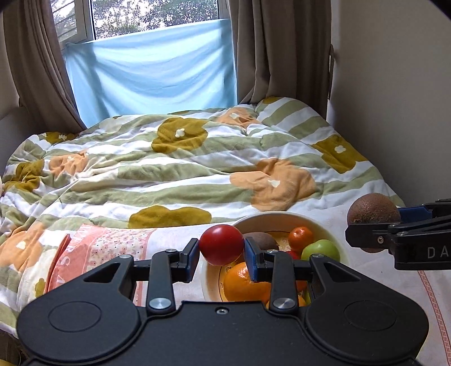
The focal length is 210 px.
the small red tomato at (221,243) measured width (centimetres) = 3.0
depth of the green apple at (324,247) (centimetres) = 23.3
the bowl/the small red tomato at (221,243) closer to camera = small red tomato
